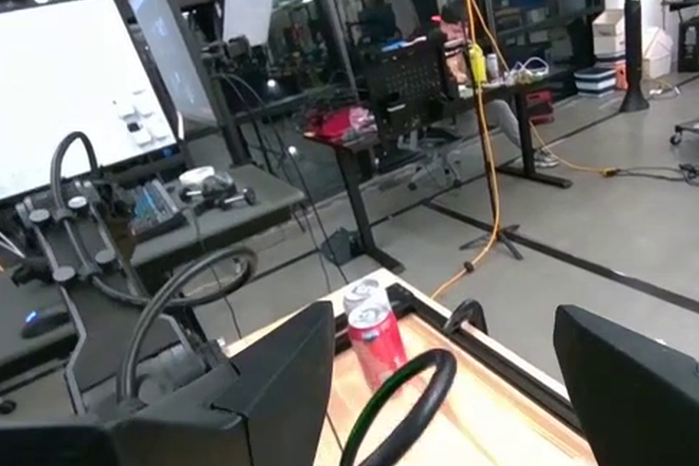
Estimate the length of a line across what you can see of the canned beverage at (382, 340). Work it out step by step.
Actual span ≈ 6.2 cm
Opposite edges: (355, 350), (400, 335)
Span in the image = sqrt((400 - 355)^2 + (350 - 335)^2) = 47 px
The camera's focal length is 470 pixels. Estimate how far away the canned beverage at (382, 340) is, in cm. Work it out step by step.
Distance = focal length * actual span / span in the image = 470 * 6.2 / 47 = 62.0 cm
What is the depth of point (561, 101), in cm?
539.2
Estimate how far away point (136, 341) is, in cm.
25.3
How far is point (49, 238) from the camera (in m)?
0.323
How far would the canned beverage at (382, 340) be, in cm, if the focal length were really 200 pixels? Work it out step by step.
Distance = focal length * actual span / span in the image = 200 * 6.2 / 47 = 26.4 cm
